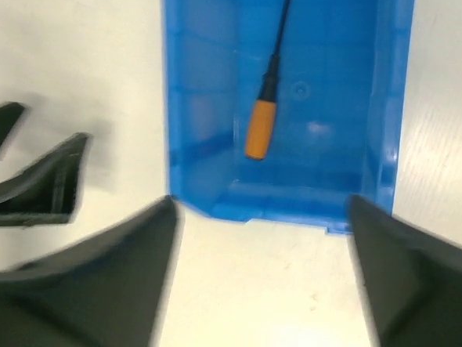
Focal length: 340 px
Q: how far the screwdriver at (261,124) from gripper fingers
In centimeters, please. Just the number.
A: 17.4
